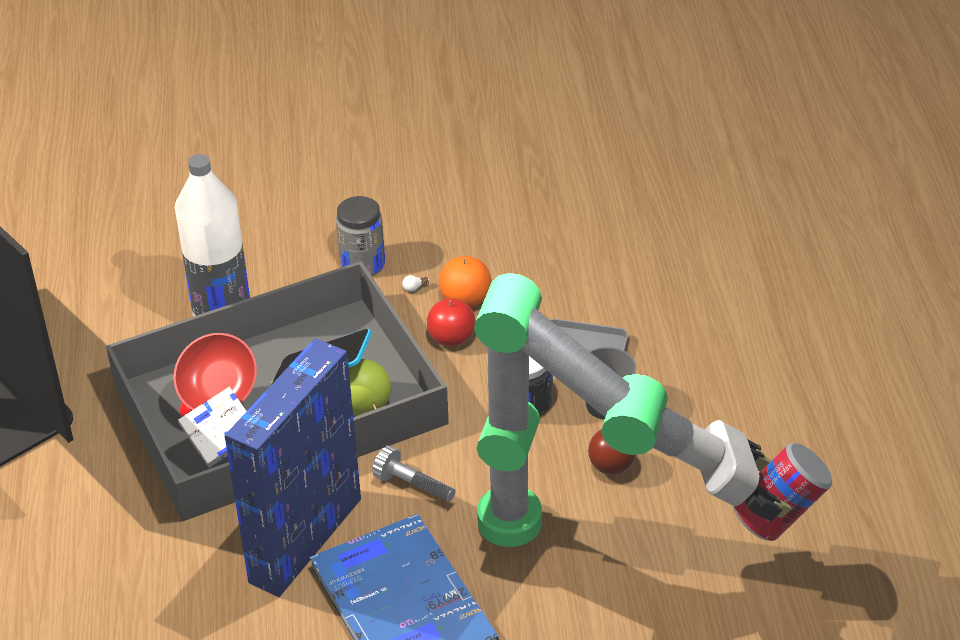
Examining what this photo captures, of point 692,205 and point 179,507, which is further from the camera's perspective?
point 692,205

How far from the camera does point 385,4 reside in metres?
3.48

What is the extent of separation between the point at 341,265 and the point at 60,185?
0.52 meters

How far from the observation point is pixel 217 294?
2.77 meters

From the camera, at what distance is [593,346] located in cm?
280.9

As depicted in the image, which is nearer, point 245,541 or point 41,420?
point 245,541

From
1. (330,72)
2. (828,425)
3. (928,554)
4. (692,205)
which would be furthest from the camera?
(330,72)

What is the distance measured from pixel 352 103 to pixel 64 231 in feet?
1.81

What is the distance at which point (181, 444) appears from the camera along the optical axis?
2.68m

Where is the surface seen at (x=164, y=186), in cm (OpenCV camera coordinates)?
(-51.6, -21.8, 311.0)

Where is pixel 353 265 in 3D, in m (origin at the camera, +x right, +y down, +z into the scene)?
(-0.189, -0.082, 2.844)

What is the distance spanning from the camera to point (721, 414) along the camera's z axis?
8.880 feet

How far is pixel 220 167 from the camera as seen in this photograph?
314.3 centimetres

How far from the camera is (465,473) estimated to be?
8.641ft

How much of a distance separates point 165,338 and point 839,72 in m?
1.29

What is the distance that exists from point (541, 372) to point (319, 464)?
37.3cm

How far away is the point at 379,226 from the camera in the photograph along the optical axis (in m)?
2.89
